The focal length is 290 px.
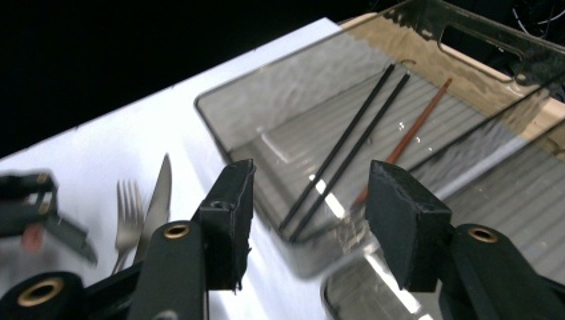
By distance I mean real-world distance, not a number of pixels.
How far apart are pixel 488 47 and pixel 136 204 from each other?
1.321 m

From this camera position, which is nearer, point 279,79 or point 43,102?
point 279,79

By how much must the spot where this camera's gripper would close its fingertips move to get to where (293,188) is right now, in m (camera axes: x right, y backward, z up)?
(0.002, -0.152, -0.019)

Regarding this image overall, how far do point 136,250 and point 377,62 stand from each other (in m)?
0.313

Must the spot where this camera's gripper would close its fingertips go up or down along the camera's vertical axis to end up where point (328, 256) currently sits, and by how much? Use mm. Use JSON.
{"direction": "down", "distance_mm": 58}

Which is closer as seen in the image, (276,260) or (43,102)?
(276,260)

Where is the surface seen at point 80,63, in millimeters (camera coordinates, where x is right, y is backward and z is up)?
(-589, -840, 283)

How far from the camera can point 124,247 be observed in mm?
247

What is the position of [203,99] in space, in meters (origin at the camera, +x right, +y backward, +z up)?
(-0.066, -0.243, 0.051)

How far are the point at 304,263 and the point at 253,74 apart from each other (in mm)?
164

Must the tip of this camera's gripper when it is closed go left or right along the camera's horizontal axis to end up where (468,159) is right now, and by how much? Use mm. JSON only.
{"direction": "right", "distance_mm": 137}

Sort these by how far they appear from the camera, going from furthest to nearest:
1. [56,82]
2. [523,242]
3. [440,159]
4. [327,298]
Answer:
[56,82]
[523,242]
[440,159]
[327,298]

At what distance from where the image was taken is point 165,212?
0.869ft

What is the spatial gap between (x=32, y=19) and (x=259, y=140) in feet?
2.627

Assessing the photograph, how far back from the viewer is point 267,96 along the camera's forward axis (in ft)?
0.921

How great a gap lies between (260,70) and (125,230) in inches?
7.28

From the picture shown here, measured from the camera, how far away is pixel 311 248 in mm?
163

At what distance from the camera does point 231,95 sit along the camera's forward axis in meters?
0.257

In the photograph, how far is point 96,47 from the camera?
848 mm

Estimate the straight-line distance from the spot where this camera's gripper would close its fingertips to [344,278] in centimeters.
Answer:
6.9

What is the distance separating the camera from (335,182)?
0.857 feet

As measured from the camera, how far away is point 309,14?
1.323 meters

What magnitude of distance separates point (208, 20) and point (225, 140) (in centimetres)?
91.8

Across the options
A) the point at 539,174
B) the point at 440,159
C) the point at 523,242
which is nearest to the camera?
the point at 440,159

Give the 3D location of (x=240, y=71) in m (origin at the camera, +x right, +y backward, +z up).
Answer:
(-0.055, -0.385, 0.118)

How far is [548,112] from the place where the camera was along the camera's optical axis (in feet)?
0.930

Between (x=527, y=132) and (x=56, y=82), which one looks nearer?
(x=527, y=132)
